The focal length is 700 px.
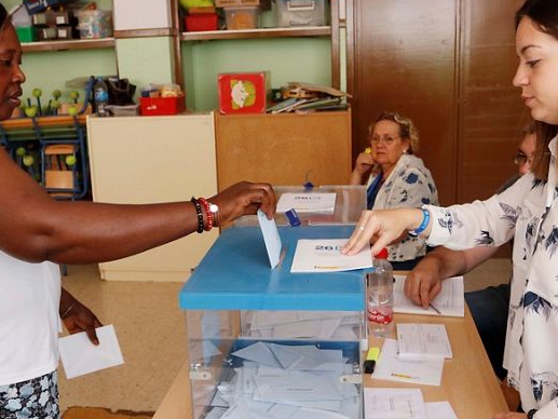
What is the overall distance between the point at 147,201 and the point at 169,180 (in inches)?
7.3

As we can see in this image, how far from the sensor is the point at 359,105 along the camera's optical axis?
451 cm

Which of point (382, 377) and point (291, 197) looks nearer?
point (382, 377)

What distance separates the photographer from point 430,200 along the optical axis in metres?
3.12

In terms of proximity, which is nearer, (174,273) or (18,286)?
(18,286)

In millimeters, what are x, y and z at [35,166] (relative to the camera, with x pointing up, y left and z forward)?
(297, 1698, 4834)

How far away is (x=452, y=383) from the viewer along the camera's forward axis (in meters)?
1.50

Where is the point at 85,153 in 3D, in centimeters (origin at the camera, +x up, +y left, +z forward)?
(36, 127, 456)

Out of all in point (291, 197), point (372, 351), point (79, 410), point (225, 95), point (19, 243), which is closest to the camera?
point (19, 243)

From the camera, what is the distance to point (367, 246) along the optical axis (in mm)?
1312

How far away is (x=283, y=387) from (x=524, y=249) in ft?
1.85

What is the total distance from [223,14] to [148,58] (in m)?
0.58

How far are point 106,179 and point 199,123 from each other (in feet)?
2.24

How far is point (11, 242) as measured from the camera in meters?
1.12

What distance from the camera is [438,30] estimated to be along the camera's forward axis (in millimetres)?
4378

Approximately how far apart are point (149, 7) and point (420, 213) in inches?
129

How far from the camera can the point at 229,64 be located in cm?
488

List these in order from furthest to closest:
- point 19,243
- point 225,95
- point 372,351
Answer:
point 225,95 > point 372,351 > point 19,243

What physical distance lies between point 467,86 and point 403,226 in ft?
10.4

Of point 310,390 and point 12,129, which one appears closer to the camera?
point 310,390

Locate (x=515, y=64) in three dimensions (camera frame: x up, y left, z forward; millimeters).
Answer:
(886, -1441, 4330)

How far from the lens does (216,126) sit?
4157 millimetres

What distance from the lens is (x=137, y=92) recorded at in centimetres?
450
